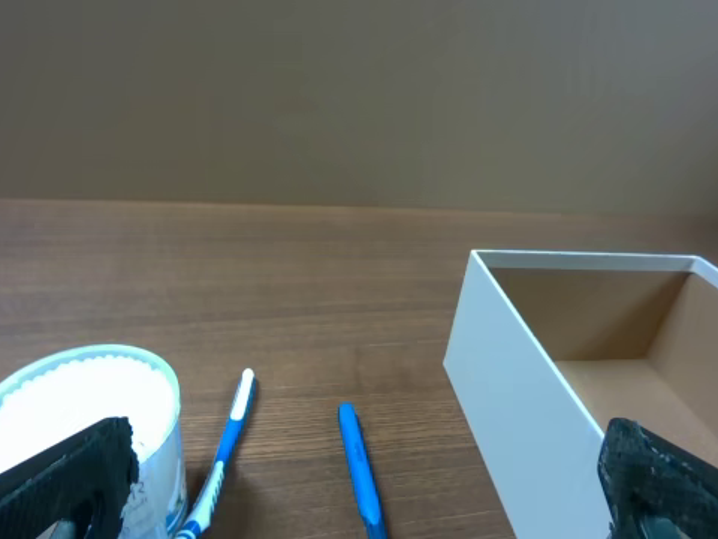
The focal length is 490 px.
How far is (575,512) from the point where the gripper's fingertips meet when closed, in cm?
17.4

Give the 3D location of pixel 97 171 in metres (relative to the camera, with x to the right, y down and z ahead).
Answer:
(-0.297, -0.112, 0.558)

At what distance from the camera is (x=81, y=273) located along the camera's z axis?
0.443 metres

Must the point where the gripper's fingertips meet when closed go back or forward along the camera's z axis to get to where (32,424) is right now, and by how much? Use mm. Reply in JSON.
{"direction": "forward", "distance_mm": 111}

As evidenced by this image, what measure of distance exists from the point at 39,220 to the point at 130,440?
1.702ft

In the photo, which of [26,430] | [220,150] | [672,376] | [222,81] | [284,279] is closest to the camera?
[26,430]

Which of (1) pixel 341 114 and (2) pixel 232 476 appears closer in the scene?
(2) pixel 232 476

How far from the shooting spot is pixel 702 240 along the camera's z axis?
65.7 centimetres

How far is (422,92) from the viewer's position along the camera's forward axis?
572 millimetres

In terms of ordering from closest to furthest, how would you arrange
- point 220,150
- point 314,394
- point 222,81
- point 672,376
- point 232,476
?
point 232,476
point 314,394
point 672,376
point 222,81
point 220,150

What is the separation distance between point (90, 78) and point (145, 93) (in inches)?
2.12

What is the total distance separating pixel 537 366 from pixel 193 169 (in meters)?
0.464

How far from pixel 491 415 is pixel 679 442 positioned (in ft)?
0.488

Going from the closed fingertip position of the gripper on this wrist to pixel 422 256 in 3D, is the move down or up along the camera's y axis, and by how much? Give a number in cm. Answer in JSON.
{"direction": "up", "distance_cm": 4.8}

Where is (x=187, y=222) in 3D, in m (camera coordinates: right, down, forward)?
(-0.191, -0.053, 0.548)

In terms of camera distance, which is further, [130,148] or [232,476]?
[130,148]

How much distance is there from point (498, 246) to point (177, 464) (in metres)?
0.449

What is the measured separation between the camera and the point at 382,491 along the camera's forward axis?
0.280 m

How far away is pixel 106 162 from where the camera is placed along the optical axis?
0.555m

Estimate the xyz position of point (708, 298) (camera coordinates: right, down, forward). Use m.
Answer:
(0.255, 0.021, 0.345)

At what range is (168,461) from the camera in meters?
0.214

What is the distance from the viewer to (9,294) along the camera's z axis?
406 mm

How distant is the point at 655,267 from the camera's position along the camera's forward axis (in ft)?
1.164

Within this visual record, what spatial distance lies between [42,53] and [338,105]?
0.304 metres

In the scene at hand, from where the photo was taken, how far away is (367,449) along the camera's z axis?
304 millimetres

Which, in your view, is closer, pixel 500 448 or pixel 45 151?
pixel 500 448

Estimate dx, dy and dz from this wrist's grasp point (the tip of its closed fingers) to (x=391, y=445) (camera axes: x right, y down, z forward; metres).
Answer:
(0.019, 0.078, 0.214)
